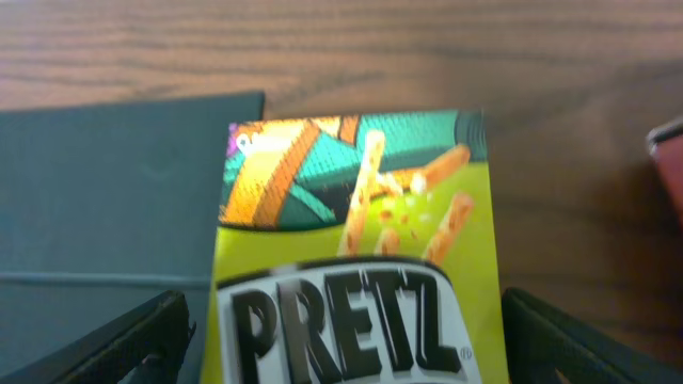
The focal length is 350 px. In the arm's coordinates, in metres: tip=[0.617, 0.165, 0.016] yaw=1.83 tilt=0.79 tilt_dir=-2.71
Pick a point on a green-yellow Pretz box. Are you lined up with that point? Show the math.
Green-yellow Pretz box: pixel (356, 293)
Where the gripper would land if lowered straight down: (337, 317)
Error right in the image: about 0.006 m
Error up in the image: about 0.006 m
Image right, in the arm's axes = (cos(yaw), sin(yaw)) = (cos(1.83), sin(1.83)) = (-0.256, 0.967)
Image up, in the arm's axes = (-sin(yaw), cos(yaw)) = (-0.967, -0.256)
Move = error right * image right + error up * image up = 0.006 * (-0.256, 0.967) + 0.006 * (-0.967, -0.256) = (-0.007, 0.004) m
New position = tip + move = (0.617, 0.165) + (-0.007, 0.004) = (0.610, 0.169) m
Distance to move = sqrt((-0.007)^2 + 0.004^2) = 0.008 m
Lined up (within 0.02 m)? 0.008 < 0.02, so yes
